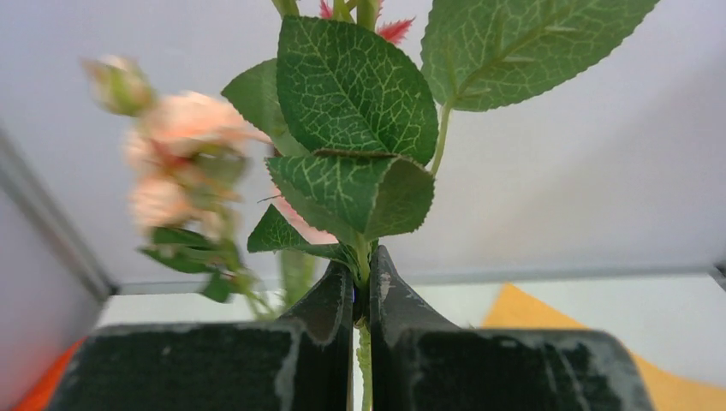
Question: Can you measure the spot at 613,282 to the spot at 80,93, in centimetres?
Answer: Around 86.8 centimetres.

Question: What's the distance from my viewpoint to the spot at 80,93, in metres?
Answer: Approximately 0.409 metres.

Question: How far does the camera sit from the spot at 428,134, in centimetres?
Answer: Its depth is about 9.5 centimetres.

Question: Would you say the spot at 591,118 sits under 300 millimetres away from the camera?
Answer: no

